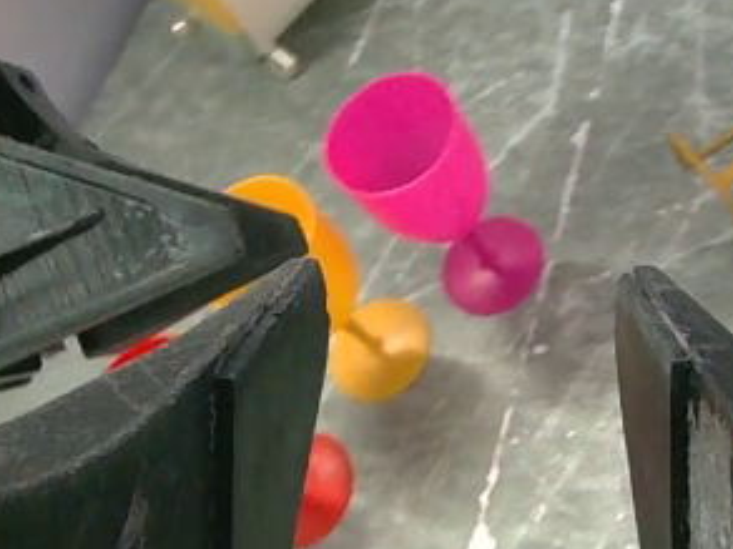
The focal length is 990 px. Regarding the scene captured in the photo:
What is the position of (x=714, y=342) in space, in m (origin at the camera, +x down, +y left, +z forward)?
(0.008, -0.038, 0.105)

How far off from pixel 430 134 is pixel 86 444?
0.519 meters

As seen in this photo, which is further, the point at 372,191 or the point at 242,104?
the point at 242,104

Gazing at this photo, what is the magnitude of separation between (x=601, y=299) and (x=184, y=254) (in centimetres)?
42.4

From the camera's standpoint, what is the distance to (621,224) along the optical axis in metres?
0.645

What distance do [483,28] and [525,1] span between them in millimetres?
41

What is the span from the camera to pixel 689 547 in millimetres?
89

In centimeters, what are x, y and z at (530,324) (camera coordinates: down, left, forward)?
(3.3, -10.8, 64.4)

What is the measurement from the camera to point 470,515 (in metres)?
0.607

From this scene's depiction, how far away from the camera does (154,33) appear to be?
0.974 m

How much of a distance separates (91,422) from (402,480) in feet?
1.837

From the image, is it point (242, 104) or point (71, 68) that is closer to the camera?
point (242, 104)

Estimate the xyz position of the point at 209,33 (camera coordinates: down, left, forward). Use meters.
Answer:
(-0.210, 0.135, 0.869)

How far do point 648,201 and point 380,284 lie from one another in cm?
20.0

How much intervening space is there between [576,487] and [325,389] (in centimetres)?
19.4

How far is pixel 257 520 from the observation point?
115mm

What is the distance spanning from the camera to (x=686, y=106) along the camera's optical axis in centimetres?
66.1

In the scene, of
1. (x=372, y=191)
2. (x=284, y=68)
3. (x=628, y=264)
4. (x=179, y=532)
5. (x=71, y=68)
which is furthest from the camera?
(x=71, y=68)

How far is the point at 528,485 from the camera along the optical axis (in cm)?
59.8

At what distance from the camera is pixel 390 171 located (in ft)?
1.973

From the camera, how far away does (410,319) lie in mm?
686

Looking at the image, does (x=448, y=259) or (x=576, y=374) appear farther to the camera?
(x=448, y=259)

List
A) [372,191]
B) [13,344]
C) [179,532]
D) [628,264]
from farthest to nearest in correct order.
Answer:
[628,264] → [372,191] → [13,344] → [179,532]
